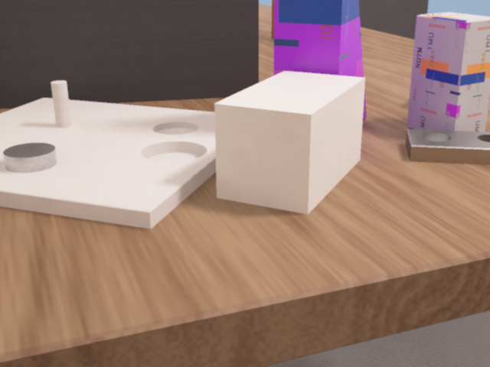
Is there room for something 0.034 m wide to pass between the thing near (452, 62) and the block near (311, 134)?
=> Yes.
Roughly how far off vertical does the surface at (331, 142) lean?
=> 0 degrees.
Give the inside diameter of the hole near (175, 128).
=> 0.030 m.
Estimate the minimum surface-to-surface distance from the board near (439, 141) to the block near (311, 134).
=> 0.029 m.
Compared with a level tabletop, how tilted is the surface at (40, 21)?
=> 90 degrees.
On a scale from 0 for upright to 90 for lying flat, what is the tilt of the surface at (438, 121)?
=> 0 degrees.
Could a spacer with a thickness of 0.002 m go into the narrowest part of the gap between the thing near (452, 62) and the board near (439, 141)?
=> Yes.
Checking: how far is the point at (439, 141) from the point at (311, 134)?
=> 0.120 m.
